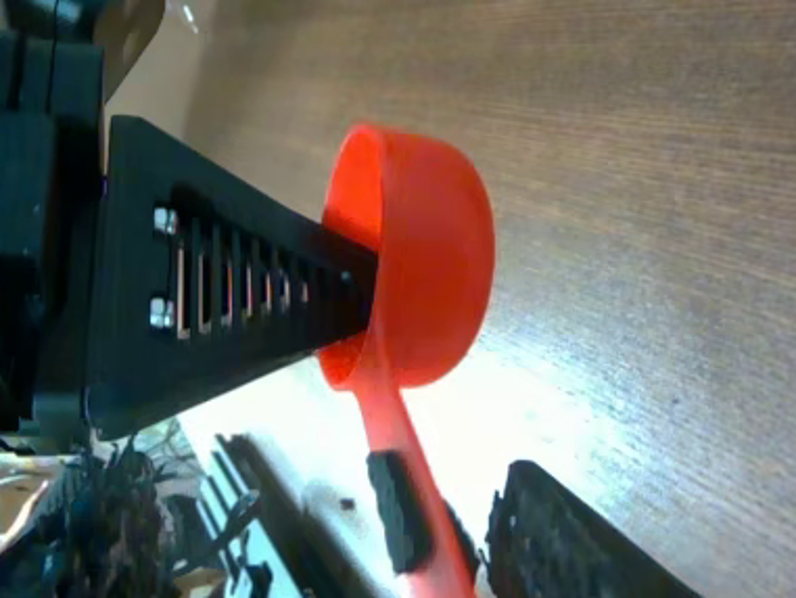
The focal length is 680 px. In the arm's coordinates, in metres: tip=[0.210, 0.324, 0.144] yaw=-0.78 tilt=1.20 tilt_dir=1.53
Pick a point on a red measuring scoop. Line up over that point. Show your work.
Red measuring scoop: pixel (408, 199)
Spot straight below the gripper: (443, 490)
Offset right in the image ≈ -0.019 m
Offset up in the image ≈ 0.056 m
Image right, in the arm's axes = (cos(yaw), sin(yaw)) = (cos(-0.78), sin(-0.78)) = (0.711, -0.703)
Image up, in the arm's axes = (-sin(yaw), cos(yaw)) = (0.703, 0.711)
Move = offset right · image right + offset up · image up = -0.019 · (0.711, -0.703) + 0.056 · (0.703, 0.711) = (0.026, 0.053) m
Goal = tip + move = (0.210, 0.324) + (0.026, 0.053) = (0.236, 0.377) m
Length of the move = √(0.026² + 0.053²) = 0.059 m
Lined up to begin with (within 0.02 m)? 0.059 ≥ 0.02, so no
